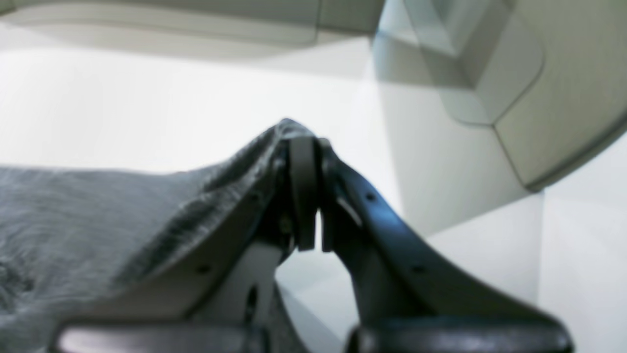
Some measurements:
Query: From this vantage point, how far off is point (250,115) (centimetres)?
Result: 32.7 cm from the camera.
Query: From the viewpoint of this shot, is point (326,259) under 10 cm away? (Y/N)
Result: N
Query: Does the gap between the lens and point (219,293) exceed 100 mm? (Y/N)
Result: N
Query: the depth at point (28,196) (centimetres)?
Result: Approximately 22.0 cm.
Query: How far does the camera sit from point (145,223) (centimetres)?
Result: It's 21.8 cm away.
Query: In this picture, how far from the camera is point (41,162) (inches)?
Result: Roughly 10.1 in.
